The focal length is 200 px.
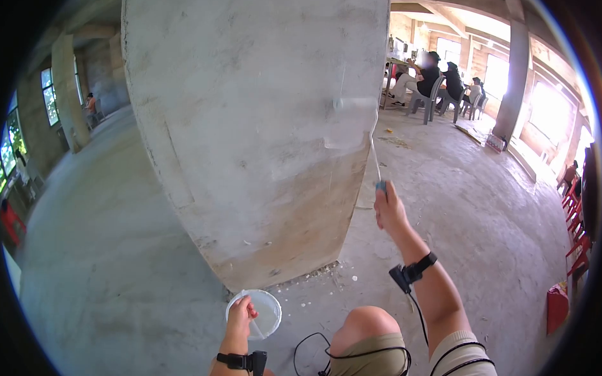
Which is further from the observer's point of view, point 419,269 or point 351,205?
point 351,205

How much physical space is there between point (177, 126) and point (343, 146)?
0.352 meters

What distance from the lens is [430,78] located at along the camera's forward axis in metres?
2.145

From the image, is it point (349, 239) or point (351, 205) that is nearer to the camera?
point (351, 205)

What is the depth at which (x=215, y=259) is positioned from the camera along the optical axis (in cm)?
51.0

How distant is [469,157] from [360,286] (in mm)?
2319

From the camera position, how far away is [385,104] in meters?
2.791

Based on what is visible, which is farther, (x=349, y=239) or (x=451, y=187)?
(x=451, y=187)

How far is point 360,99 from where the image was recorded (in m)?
0.384

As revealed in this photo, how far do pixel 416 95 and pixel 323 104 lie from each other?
304.7 centimetres

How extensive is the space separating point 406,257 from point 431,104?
315.1cm

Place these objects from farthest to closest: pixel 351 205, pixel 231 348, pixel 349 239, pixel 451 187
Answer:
pixel 451 187 → pixel 349 239 → pixel 351 205 → pixel 231 348

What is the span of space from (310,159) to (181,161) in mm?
269

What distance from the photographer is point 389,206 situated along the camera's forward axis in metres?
0.369

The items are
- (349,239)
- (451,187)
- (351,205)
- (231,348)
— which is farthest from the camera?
(451,187)

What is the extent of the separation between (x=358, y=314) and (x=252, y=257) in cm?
35.9

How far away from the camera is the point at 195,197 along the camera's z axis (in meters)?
0.363

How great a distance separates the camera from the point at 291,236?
0.594 m

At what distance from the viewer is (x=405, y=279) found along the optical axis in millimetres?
341

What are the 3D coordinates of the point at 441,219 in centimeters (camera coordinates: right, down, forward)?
(91.5, 20.2, 103.5)

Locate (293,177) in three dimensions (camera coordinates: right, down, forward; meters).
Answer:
(-0.016, -0.023, 0.445)

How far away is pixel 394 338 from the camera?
0.307 m

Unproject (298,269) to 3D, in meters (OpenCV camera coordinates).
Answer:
(-0.011, 0.337, 0.766)
